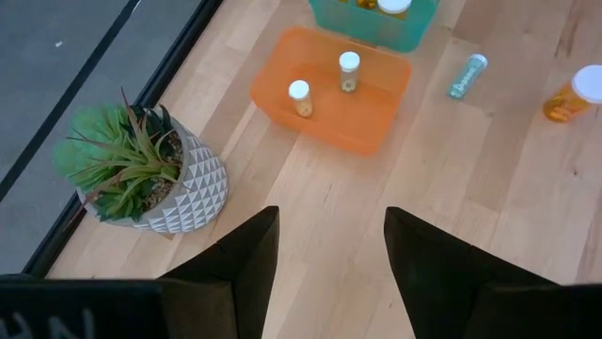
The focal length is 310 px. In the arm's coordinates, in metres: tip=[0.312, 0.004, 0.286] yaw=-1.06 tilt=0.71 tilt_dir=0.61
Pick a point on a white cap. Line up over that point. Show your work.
White cap: at (584, 88)
Where the gripper would land: (333, 269)
Gap right in the image ≈ 0.294 m
Gap up in the image ≈ 0.189 m
Image right, in the arm's axes = (cos(yaw), sin(yaw)) = (cos(-1.06), sin(-1.06)) = (0.489, -0.872)
Image up, in the arm's axes = (-sin(yaw), cos(yaw)) = (0.872, 0.489)
Move = gap right × image right + gap up × image up = 0.294 × (0.489, -0.872) + 0.189 × (0.872, 0.489) = (0.309, -0.164) m
New position = tip + move = (0.312, 0.004) + (0.309, -0.164) = (0.621, -0.160) m
Length of the move = √(0.309² + (-0.164)²) = 0.350 m
Already lined up (within 0.02 m)? 0.350 ≥ 0.02, so no
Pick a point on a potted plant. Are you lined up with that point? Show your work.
Potted plant: at (147, 175)
Where the gripper would land: (333, 269)
Gap right in the image ≈ -0.177 m
Gap up in the image ≈ 0.080 m
Image right, in the arm's axes = (cos(yaw), sin(yaw)) = (cos(-1.06), sin(-1.06)) = (0.489, -0.872)
Image up, in the arm's axes = (-sin(yaw), cos(yaw)) = (0.872, 0.489)
Move = gap right × image right + gap up × image up = -0.177 × (0.489, -0.872) + 0.080 × (0.872, 0.489) = (-0.017, 0.193) m
New position = tip + move = (0.312, 0.004) + (-0.017, 0.193) = (0.295, 0.197) m
Length of the move = √((-0.017)² + 0.193²) = 0.194 m
Lined up (within 0.02 m)? 0.194 ≥ 0.02, so no
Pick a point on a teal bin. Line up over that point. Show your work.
Teal bin: at (386, 31)
Where the gripper would land: (333, 269)
Gap right in the image ≈ 0.087 m
Gap up in the image ≈ 0.321 m
Image right, in the arm's axes = (cos(yaw), sin(yaw)) = (cos(-1.06), sin(-1.06)) = (0.489, -0.872)
Image up, in the arm's axes = (-sin(yaw), cos(yaw)) = (0.872, 0.489)
Move = gap right × image right + gap up × image up = 0.087 × (0.489, -0.872) + 0.321 × (0.872, 0.489) = (0.322, 0.081) m
New position = tip + move = (0.312, 0.004) + (0.322, 0.081) = (0.634, 0.085) m
Length of the move = √(0.322² + 0.081²) = 0.332 m
Already lined up (within 0.02 m)? 0.332 ≥ 0.02, so no
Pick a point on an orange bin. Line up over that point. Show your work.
Orange bin: at (350, 121)
Where the gripper would land: (333, 269)
Gap right in the image ≈ 0.032 m
Gap up in the image ≈ 0.204 m
Image right, in the arm's axes = (cos(yaw), sin(yaw)) = (cos(-1.06), sin(-1.06)) = (0.489, -0.872)
Image up, in the arm's axes = (-sin(yaw), cos(yaw)) = (0.872, 0.489)
Move = gap right × image right + gap up × image up = 0.032 × (0.489, -0.872) + 0.204 × (0.872, 0.489) = (0.194, 0.072) m
New position = tip + move = (0.312, 0.004) + (0.194, 0.072) = (0.506, 0.076) m
Length of the move = √(0.194² + 0.072²) = 0.207 m
Already lined up (within 0.02 m)? 0.207 ≥ 0.02, so no
